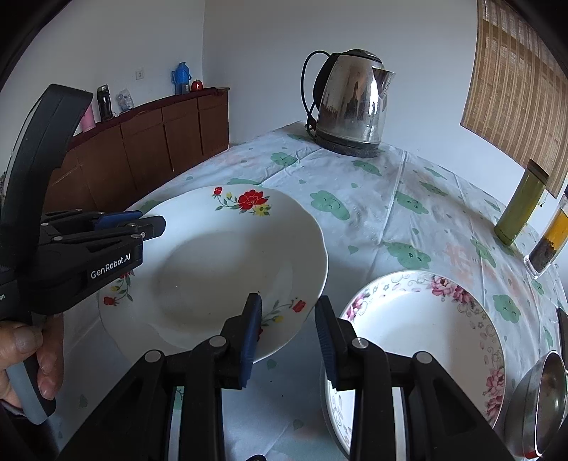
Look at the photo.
In this image, the depth of the point at (341, 397) is roughly 4.3 inches.
The scene depth at the point at (105, 243) is 3.6 inches.
Ranking the point at (421, 341) and the point at (344, 208) by depth, the farther comes out as the point at (344, 208).
Measured from the camera, the closer of the point at (148, 316) and the point at (243, 132) is the point at (148, 316).
